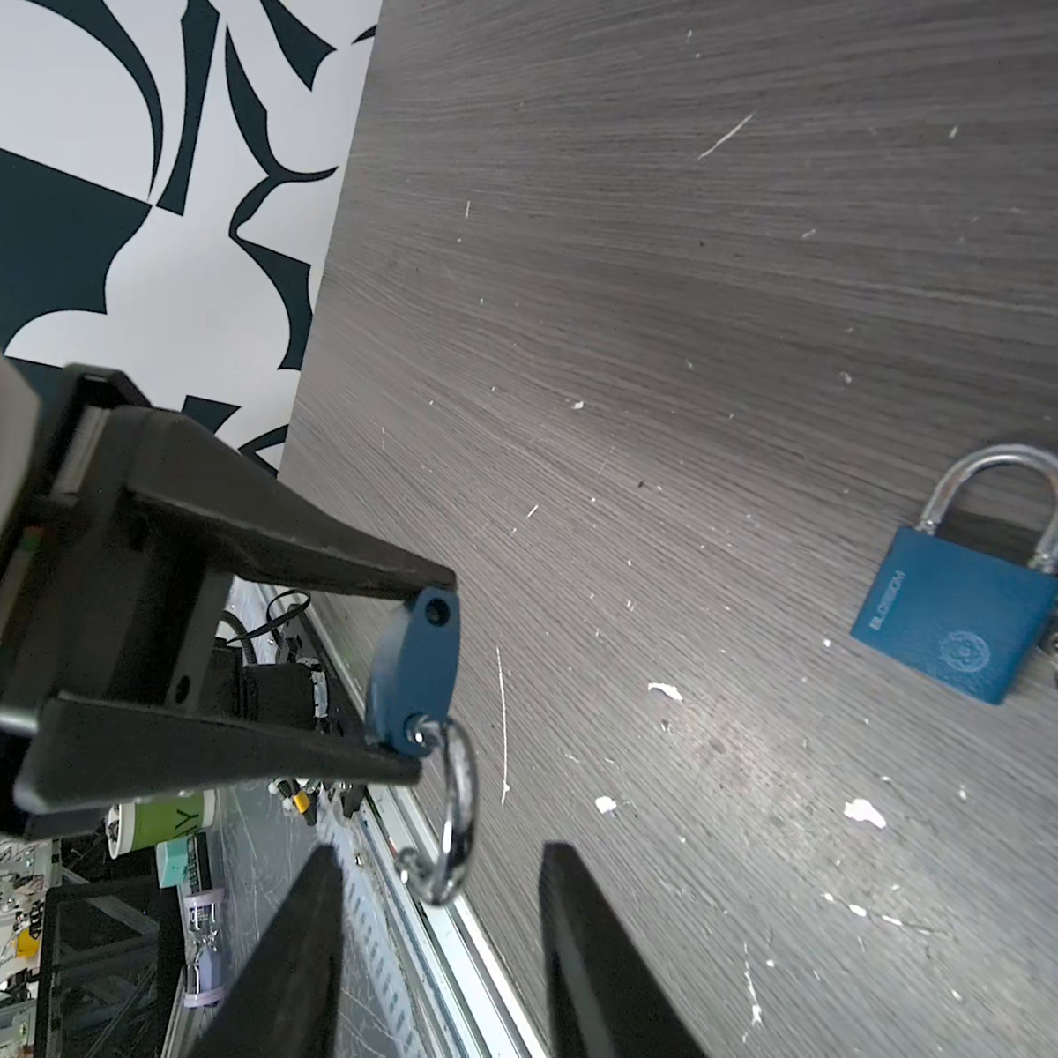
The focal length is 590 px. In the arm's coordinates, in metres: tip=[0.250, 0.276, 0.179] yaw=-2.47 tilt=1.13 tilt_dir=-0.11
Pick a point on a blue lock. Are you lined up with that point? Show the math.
Blue lock: pixel (954, 611)
Spot straight below the gripper: (879, 776)
Offset right in the image ≈ 0.029 m
Offset up in the image ≈ 0.045 m
Image right, in the arm's axes = (cos(yaw), sin(yaw)) = (cos(-2.47), sin(-2.47)) = (-0.783, -0.622)
Image up, in the arm's axes = (-sin(yaw), cos(yaw)) = (0.622, -0.783)
Move = offset right × image right + offset up × image up = 0.029 × (-0.783, -0.622) + 0.045 × (0.622, -0.783) = (0.005, -0.053) m
New position = tip + move = (0.250, 0.276) + (0.005, -0.053) = (0.255, 0.223) m
Distance to move = √(0.005² + (-0.053)²) = 0.053 m
Lined up (within 0.02 m)? 0.053 ≥ 0.02, so no
